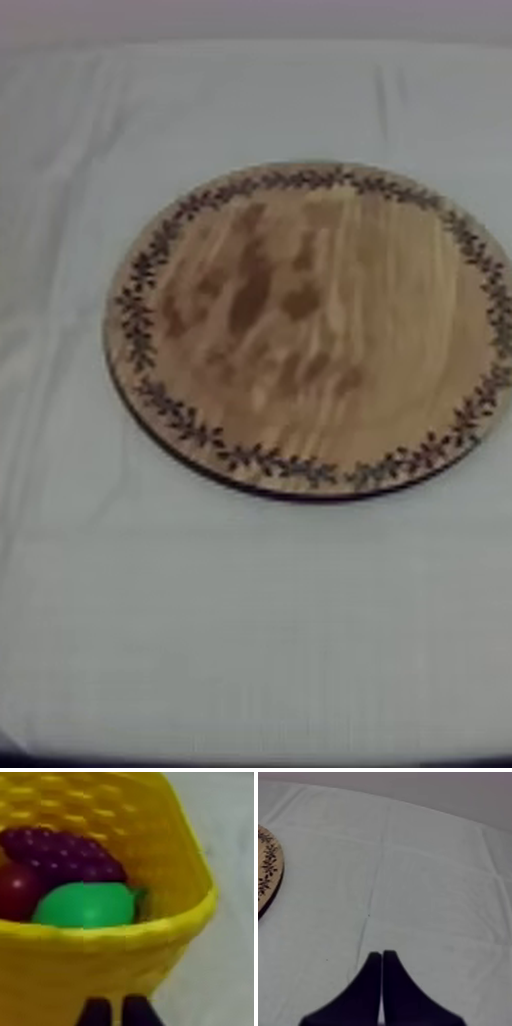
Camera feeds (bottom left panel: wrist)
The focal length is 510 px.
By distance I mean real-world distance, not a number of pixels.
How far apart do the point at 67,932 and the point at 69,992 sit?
0.146 feet

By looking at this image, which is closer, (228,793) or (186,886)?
(186,886)

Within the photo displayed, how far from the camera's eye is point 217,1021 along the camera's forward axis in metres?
0.364

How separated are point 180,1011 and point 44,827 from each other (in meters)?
0.202

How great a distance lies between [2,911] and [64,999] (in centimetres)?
11.0

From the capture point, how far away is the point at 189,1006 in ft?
1.223

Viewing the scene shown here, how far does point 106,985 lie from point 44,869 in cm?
14.6

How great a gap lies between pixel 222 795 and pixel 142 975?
42.9 centimetres

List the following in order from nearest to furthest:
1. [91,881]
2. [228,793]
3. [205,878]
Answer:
[205,878], [91,881], [228,793]

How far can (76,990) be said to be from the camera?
0.282 m

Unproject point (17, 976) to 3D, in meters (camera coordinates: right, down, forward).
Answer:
(-0.058, 0.042, 0.268)

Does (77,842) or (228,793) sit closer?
(77,842)

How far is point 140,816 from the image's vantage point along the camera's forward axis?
0.429 metres

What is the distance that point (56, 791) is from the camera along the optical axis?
0.437 meters

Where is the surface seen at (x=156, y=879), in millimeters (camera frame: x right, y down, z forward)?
(23, -15, 398)

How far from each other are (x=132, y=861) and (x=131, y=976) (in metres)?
0.163

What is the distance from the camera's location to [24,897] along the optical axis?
0.372 metres

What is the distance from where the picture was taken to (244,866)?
0.531m

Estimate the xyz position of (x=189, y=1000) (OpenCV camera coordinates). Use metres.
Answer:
(0.047, 0.076, 0.378)

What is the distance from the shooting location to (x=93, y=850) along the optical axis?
42.1 centimetres

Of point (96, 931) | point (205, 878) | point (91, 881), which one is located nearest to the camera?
point (96, 931)

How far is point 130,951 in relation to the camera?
27.2 cm

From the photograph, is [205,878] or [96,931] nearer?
[96,931]
